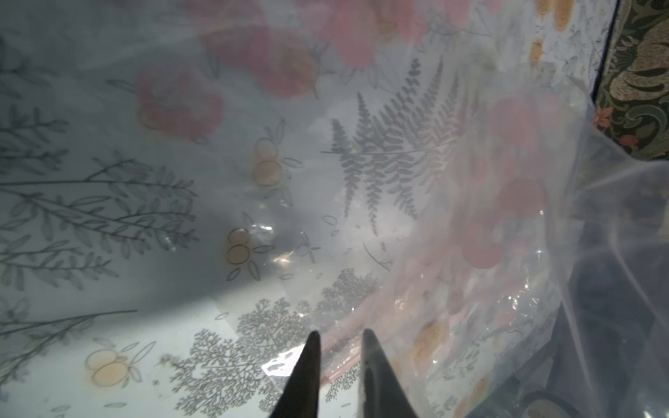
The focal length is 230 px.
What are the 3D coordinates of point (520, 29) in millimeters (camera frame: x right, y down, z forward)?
(142, -130, 183)

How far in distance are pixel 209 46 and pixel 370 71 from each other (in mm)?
74

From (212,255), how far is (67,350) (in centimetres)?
5.3

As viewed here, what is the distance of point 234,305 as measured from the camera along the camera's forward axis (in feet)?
0.363

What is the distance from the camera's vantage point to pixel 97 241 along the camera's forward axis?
0.080m

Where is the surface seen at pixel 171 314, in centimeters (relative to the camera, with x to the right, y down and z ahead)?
(-6.9, 4.1, 9.7)

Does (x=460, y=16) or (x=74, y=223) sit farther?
(x=460, y=16)

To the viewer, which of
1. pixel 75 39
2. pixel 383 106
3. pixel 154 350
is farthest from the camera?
pixel 383 106

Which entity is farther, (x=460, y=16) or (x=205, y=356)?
(x=460, y=16)

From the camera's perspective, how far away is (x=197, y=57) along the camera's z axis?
0.274 feet

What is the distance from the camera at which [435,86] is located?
148mm

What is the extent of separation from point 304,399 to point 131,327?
7.7 cm

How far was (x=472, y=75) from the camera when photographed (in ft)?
0.542

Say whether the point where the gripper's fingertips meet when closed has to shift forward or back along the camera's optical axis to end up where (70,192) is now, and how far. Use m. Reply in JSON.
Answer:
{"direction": "back", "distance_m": 0.021}

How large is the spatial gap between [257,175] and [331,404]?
155 mm

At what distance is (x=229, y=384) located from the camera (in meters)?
0.119

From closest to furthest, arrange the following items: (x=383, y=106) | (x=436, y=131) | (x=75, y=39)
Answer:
(x=75, y=39) → (x=383, y=106) → (x=436, y=131)

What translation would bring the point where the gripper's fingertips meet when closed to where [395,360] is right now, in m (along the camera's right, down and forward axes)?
(0.047, 0.065, 0.095)

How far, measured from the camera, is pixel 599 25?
0.260 meters

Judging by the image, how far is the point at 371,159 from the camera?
5.29 inches

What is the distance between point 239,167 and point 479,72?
0.176 m

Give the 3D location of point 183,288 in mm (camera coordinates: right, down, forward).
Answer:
(-64, 31, 98)

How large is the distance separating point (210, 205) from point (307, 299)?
70 mm

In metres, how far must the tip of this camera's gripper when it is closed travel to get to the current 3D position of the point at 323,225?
0.053

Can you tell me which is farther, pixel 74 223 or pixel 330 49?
pixel 330 49

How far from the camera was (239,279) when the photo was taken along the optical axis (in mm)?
109

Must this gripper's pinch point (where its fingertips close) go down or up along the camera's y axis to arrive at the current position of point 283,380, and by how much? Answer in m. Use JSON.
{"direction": "down", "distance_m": 0.043}
